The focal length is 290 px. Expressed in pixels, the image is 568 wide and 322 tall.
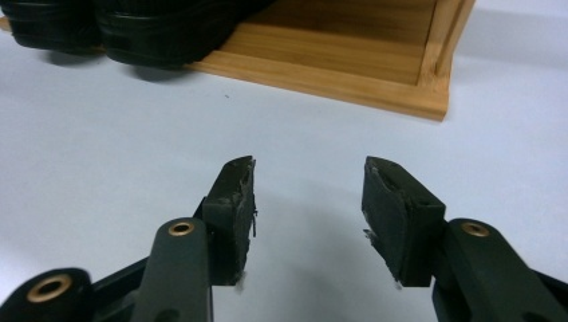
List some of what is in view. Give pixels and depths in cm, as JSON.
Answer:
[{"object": "soles", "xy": [134, 34], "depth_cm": 21.2}]

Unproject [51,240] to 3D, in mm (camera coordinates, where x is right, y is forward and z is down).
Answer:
(-126, 157, 43)

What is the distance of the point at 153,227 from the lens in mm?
158

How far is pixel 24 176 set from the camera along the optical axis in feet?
0.616

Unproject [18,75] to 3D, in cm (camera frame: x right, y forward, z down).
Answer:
(-24.3, 26.6, -7.8)

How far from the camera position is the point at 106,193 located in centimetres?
17.4

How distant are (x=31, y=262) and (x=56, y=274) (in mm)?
130

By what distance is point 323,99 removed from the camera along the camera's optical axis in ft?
0.700

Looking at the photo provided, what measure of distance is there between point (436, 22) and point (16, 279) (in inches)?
13.29

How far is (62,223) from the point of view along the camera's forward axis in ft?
0.536

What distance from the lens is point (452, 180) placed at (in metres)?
0.163

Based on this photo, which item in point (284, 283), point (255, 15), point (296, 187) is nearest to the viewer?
point (284, 283)

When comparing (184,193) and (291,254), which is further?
(184,193)

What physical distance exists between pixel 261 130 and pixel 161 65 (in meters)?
0.101

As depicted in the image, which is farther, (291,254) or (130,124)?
(130,124)

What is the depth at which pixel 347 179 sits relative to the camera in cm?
16.9

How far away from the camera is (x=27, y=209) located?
0.171 meters

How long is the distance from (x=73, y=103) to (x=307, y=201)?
20.8 centimetres
